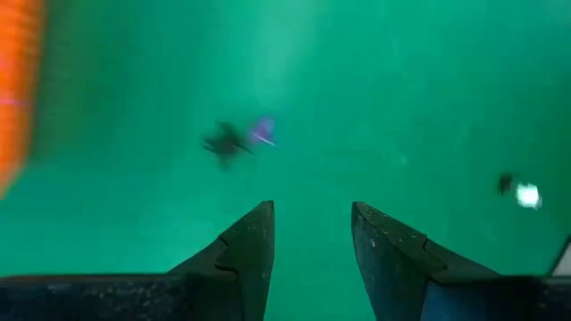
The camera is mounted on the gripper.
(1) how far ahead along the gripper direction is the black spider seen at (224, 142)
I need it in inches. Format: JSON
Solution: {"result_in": 3.9}
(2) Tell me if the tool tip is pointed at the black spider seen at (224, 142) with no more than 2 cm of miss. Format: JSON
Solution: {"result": false}
